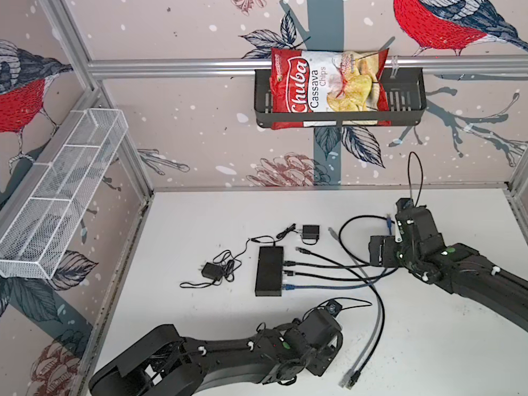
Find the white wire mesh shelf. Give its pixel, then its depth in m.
(59, 192), 0.808 m
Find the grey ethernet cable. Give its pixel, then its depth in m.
(343, 376), 0.857 m
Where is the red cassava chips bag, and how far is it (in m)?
(300, 80), 0.907 m
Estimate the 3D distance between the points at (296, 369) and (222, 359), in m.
0.185
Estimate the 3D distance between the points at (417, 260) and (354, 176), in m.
0.617
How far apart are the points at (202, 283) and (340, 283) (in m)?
0.363
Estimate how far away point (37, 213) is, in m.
0.758
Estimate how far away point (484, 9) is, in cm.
89.9
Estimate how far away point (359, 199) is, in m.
1.278
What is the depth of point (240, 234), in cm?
113.5
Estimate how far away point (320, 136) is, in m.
1.164
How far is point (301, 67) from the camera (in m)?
0.894
